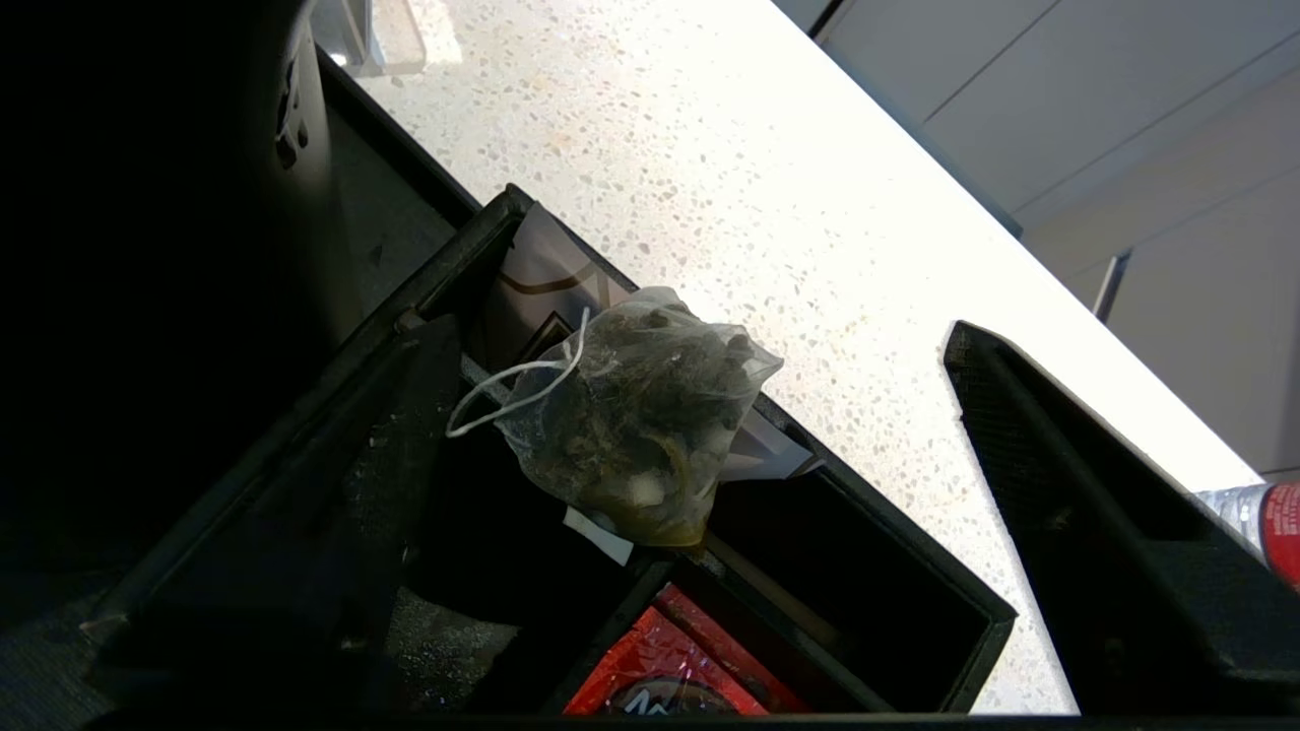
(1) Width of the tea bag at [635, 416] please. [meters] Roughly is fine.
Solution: About 0.04 m.
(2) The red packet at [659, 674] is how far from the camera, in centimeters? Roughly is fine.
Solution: 17 cm, roughly.
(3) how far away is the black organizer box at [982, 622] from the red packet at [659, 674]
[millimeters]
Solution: roughly 84 mm
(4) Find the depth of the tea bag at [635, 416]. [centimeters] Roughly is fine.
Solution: Its depth is about 13 cm.
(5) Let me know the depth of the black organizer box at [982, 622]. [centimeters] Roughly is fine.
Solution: That's 17 cm.
